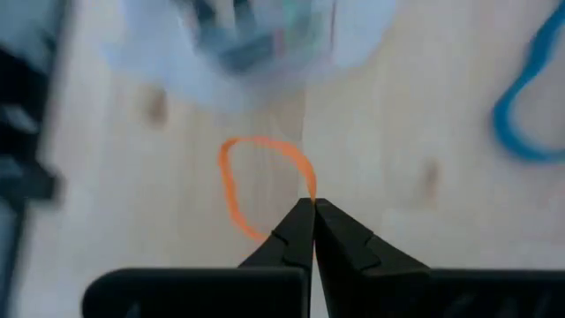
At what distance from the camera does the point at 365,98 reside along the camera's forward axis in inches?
6.47

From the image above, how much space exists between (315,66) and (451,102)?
78mm

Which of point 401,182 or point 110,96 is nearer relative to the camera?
point 401,182

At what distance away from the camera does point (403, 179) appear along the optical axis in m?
0.147

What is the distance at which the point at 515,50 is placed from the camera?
0.149m

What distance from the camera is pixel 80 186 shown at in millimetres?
180

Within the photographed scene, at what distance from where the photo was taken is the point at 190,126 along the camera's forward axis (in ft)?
0.607

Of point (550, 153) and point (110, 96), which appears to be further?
point (110, 96)

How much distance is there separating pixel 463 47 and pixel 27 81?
0.938ft

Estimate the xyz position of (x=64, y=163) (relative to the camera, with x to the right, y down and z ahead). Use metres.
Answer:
(-0.143, 0.002, 0.185)

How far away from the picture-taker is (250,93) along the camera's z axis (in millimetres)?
180

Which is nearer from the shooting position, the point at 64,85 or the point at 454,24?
the point at 454,24

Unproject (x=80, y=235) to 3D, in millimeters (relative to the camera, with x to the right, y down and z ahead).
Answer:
(-125, 46, 174)

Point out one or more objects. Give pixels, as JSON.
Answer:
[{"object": "orange rubber band", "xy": [252, 191]}]

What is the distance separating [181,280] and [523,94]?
0.588ft

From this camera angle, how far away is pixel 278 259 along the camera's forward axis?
0.201 ft

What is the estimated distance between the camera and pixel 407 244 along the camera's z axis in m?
0.140

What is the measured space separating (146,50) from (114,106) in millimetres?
46
